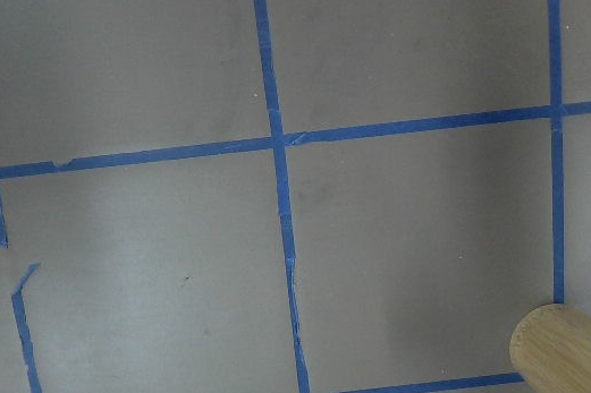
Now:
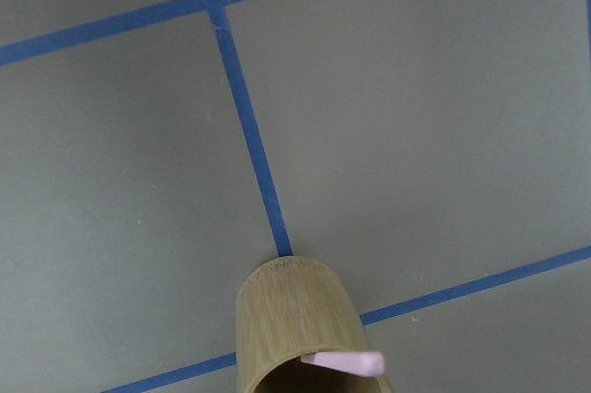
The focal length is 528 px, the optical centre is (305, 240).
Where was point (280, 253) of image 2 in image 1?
[555, 300]
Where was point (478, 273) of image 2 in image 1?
out of view
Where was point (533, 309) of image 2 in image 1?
out of view
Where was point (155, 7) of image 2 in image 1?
[516, 111]
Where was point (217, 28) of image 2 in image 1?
[553, 131]
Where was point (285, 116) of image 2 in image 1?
[584, 198]
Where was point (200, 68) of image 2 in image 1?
[534, 156]
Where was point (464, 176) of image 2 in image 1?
out of view
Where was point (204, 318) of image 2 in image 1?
[485, 342]
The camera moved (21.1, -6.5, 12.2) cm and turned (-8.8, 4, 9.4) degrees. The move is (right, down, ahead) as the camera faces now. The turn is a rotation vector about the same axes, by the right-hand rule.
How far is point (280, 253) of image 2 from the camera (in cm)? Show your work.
Same point in image 1: (555, 300)
Lens distortion: small
With the camera's turn undone = (555, 300) rotated by (8.8, -4, -9.4) degrees = (511, 181)
Shift in x = 511 - 280 = 231 px
Pixels from centre = 511 - 305 = 206 px
Depth = (focal length · move right - pixels from centre · move ahead) / shift = (528 · 21.1 - 206 · 12.2) / 231 = (11140.8 - 2513.2) / 231 = 8627.6 / 231 = 37.3 cm
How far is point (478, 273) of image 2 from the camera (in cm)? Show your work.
Same point in image 1: out of view, so can't triangulate
Depth ≈ 39.8 cm
